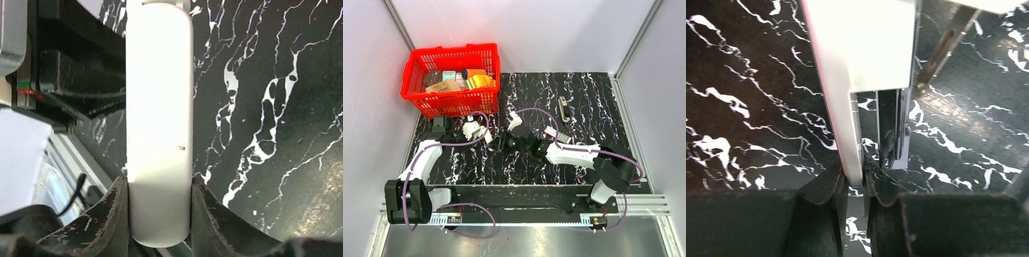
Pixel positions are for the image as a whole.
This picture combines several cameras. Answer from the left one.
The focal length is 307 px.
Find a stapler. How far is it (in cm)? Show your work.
Location: (158, 105)
Endpoints: (126, 110), (192, 110)
Size in pixels = 192 - 126 = 66 px
Real size ~ 2.7 cm
Distance = focal length * real size / size in pixels = 307 * 2.7 / 66 = 12.6 cm
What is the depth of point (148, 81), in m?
0.121
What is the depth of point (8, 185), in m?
0.640
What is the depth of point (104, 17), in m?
0.502
